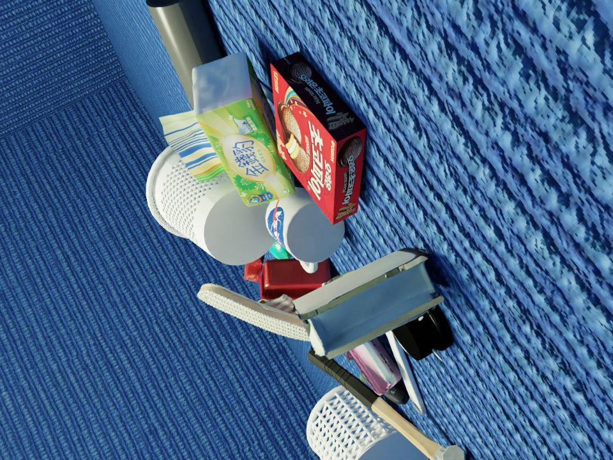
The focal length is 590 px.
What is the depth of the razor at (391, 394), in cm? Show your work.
Edges: (360, 379), (406, 388)
Real size parallel to the image plane ≈ 8.6 cm
Size in the image = sqrt((406 - 360)^2 + (388 - 379)^2) = 47 px
Distance from the camera = focal length * real size / size in the image = 590 * 8.6 / 47 = 108.0 cm
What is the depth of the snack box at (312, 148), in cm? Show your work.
Edges: (270, 69), (360, 190)
Real size parallel to the image plane ≈ 17.5 cm
Size in the image = sqrt((360 - 270)^2 + (190 - 69)^2) = 151 px
Distance from the camera = focal length * real size / size in the image = 590 * 17.5 / 151 = 68.4 cm
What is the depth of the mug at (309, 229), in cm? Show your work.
Edges: (272, 201), (328, 258)
Real size parallel to the image plane ≈ 11.8 cm
Size in the image = sqrt((328 - 272)^2 + (258 - 201)^2) = 80 px
Distance from the camera = focal length * real size / size in the image = 590 * 11.8 / 80 = 87.0 cm
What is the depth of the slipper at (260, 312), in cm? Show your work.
Edges: (198, 291), (308, 332)
Real size parallel to the image plane ≈ 21.7 cm
Size in the image = sqrt((308 - 198)^2 + (332 - 291)^2) = 117 px
Distance from the camera = focal length * real size / size in the image = 590 * 21.7 / 117 = 109.4 cm
